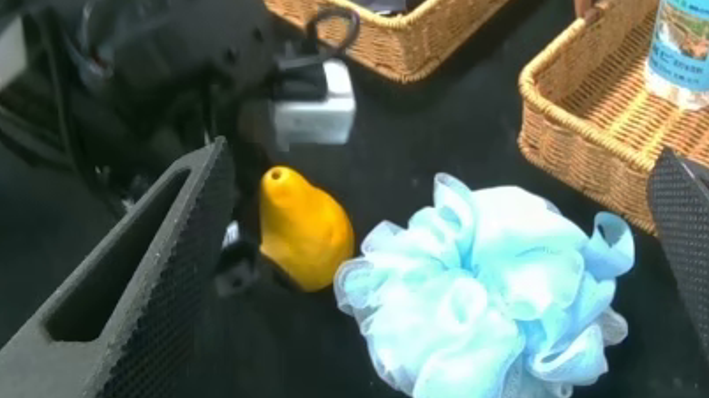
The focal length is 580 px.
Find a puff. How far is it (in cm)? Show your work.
Position in the image: (491, 302)
Endpoints: (416, 214), (587, 384)
Span in pixels = sqrt((587 - 416)^2 + (384 - 214)^2) = 241 px
True span ≈ 12.4 cm
Distance = focal length * true span / span in pixels = 580 * 12.4 / 241 = 29.8 cm
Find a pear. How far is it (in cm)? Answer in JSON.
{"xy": [300, 228], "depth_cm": 36.7}
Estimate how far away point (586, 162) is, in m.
0.387
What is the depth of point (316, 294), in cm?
40.1
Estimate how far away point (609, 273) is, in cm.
31.7
